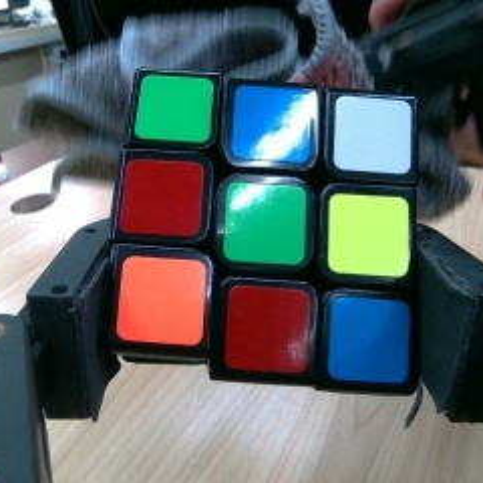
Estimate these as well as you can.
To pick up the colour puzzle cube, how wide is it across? 60 mm.
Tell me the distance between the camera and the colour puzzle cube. 88 mm.
